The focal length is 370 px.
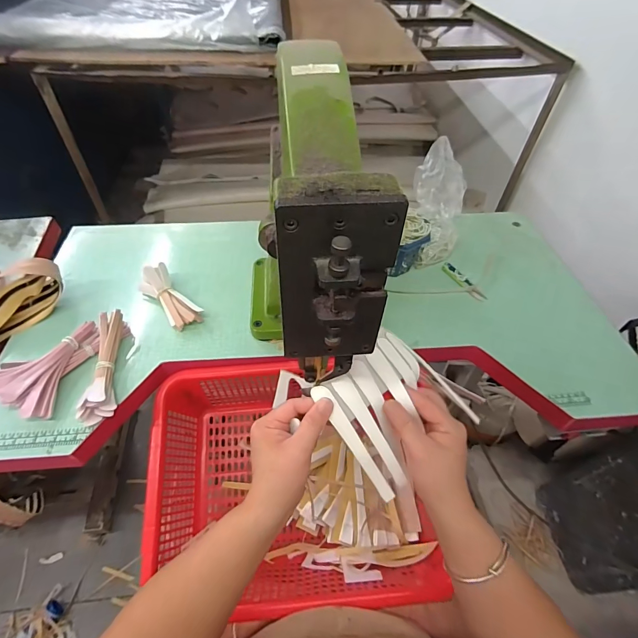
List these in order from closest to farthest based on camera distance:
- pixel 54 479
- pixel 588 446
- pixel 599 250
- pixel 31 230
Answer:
1. pixel 31 230
2. pixel 588 446
3. pixel 54 479
4. pixel 599 250

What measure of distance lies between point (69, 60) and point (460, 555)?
1485 millimetres

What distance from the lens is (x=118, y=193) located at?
2.065m

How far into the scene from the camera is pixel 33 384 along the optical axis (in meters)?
0.492

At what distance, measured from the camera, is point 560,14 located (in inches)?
46.48

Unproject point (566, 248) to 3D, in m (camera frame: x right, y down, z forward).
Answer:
(0.865, -0.246, 1.306)

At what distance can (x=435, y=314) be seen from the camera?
26.27 inches

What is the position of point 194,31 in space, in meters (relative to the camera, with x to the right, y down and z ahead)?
(-0.369, -0.849, 1.093)

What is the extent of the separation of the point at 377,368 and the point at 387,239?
0.177m

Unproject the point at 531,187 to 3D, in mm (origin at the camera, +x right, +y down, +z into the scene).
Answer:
(782, -483, 1376)

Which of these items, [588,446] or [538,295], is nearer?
[538,295]

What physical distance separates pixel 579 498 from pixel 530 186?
1.060 m

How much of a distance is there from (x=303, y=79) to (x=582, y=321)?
1.908 ft

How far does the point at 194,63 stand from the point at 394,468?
1.262 metres

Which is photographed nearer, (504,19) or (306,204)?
(306,204)

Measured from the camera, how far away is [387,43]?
4.021ft

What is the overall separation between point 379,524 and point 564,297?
19.48 inches

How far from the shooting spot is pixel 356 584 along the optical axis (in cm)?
48.3

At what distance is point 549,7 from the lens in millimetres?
1221

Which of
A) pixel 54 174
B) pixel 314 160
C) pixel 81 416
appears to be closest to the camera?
pixel 314 160

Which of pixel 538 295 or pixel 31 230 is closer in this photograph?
pixel 538 295

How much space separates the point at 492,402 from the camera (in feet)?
3.691

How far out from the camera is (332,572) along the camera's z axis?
512 millimetres
